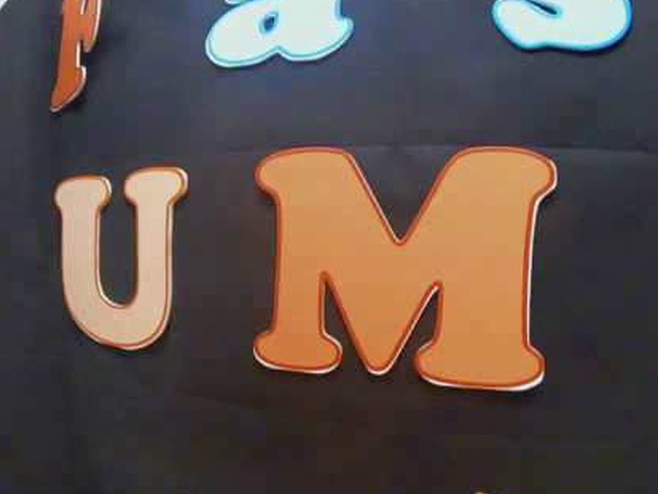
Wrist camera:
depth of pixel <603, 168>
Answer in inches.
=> 21.9 inches.
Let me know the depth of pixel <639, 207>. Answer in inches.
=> About 21.1 inches from the camera.
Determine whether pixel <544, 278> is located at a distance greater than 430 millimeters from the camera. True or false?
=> True
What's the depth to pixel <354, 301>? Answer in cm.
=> Depth: 63.7 centimeters.
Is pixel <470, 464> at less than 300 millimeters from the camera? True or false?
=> False
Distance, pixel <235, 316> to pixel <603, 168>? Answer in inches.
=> Somewhere around 21.0 inches.
